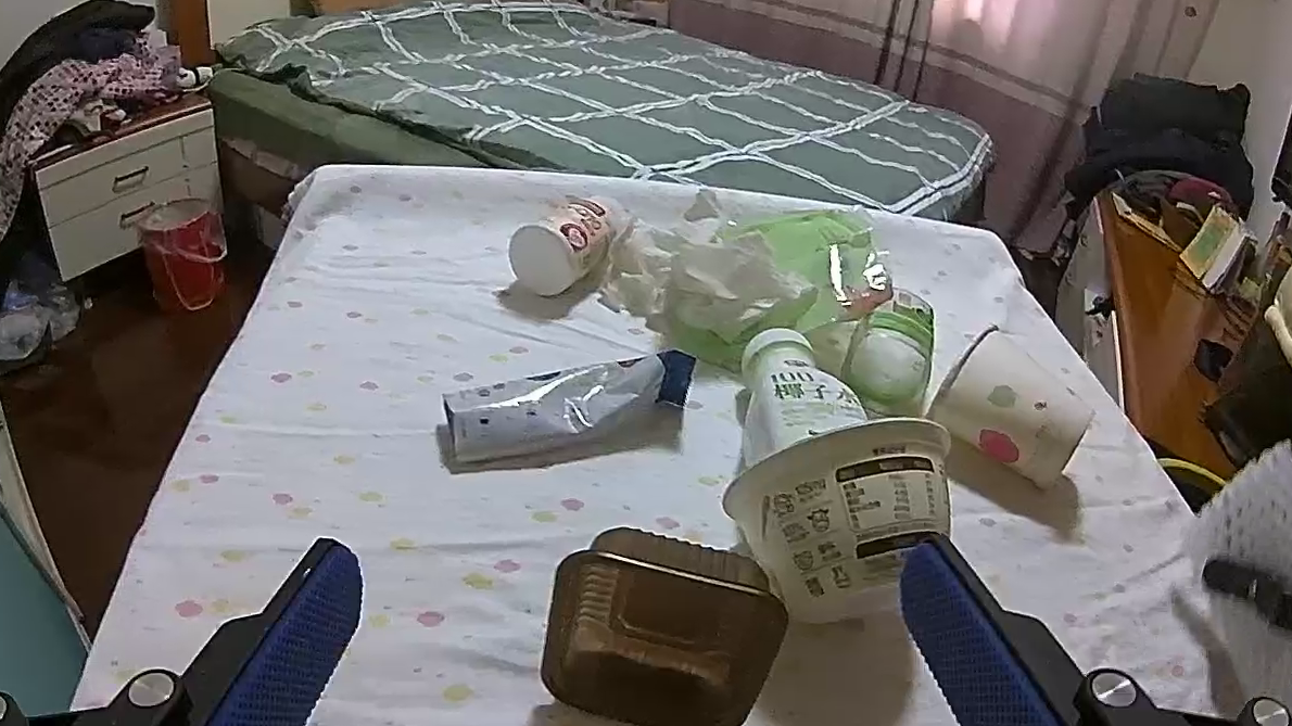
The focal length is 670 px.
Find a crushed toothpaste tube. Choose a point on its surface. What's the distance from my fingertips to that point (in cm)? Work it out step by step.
Where the fingertips would meet: pixel (620, 540), depth ≈ 13.1 cm
Crushed toothpaste tube: pixel (565, 406), depth ≈ 31.2 cm
Ahead = object depth − fingertip depth = 31.2 − 13.1 = 18.1 cm
Right of the fingertips ≈ -2.6 cm
Down from the fingertips ≈ -1.6 cm
Distance = √(ahead² + right² + down²) = √(18.1² + (-2.6)² + (-1.6)²) = 18.4 cm
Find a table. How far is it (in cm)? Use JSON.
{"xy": [369, 498], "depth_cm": 27.2}
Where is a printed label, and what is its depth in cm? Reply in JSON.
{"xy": [859, 505], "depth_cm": 21.0}
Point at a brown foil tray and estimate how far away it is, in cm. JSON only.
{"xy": [662, 645], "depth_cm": 18.5}
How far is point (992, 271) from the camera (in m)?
0.525
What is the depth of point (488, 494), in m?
0.284
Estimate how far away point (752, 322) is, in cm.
37.1
